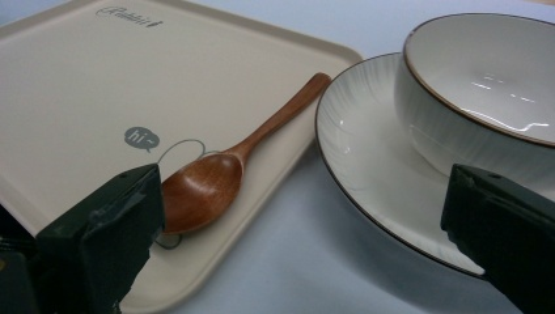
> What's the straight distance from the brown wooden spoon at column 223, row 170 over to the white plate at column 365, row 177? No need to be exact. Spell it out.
nine centimetres
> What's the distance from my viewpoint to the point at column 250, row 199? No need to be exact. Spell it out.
eighteen centimetres
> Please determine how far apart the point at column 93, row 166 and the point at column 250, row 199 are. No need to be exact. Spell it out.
twelve centimetres
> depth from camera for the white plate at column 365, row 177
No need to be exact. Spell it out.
eighteen centimetres
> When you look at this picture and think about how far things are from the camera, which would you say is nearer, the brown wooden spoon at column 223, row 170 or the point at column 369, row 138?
the brown wooden spoon at column 223, row 170
